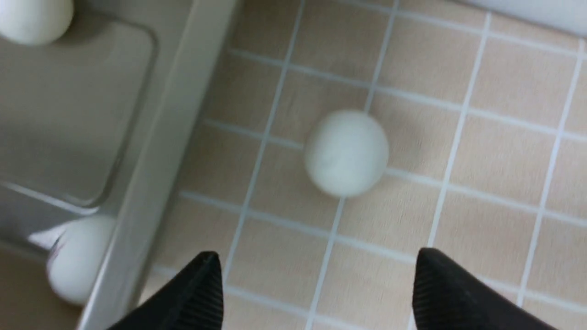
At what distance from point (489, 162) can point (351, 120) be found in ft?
0.26

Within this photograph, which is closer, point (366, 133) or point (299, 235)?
point (366, 133)

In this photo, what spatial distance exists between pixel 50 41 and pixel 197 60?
0.14m

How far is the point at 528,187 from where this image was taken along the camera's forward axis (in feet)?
0.67

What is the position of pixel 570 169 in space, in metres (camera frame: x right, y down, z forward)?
(0.130, -0.001, 0.202)

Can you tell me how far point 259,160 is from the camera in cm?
21.2

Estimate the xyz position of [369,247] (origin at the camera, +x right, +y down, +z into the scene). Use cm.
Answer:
(3.3, 3.7, 20.5)

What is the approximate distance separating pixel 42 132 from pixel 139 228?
136 millimetres

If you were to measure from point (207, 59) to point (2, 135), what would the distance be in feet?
0.53

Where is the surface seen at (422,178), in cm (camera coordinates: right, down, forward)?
(5.9, 0.3, 20.6)

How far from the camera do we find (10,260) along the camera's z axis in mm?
207

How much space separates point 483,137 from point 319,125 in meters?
0.08

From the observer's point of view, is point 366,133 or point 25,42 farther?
point 25,42

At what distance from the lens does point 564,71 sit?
20.6cm

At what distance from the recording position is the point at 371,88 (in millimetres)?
211

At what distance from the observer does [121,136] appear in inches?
8.47

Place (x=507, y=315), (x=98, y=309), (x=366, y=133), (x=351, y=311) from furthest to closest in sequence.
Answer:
(x=351, y=311)
(x=366, y=133)
(x=98, y=309)
(x=507, y=315)

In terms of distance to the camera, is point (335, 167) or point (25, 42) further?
point (25, 42)

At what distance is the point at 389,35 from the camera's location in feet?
0.70

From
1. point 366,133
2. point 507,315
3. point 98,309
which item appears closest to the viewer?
point 507,315

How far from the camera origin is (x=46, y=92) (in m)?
0.22

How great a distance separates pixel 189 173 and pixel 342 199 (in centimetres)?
7.9

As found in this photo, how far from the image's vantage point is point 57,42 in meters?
0.22
